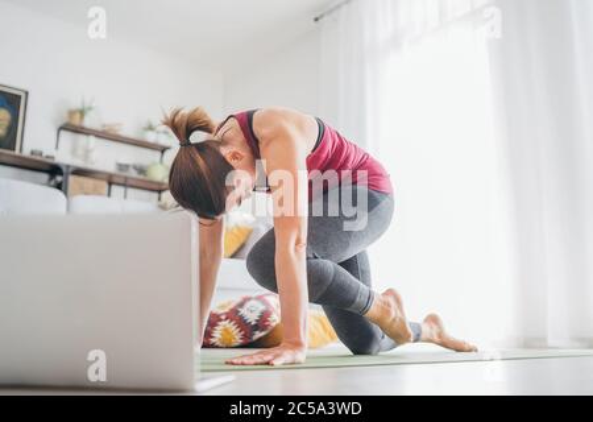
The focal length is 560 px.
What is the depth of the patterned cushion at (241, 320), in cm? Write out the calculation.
Edges: (206, 326), (279, 316)
Physical span ≈ 27.9 cm
Span in pixels = √((279 − 206)² + (326 − 316)²) = 74 px
Depth = focal length × physical span ÷ span in pixels = 560 × 27.9 ÷ 74 = 211.1 cm
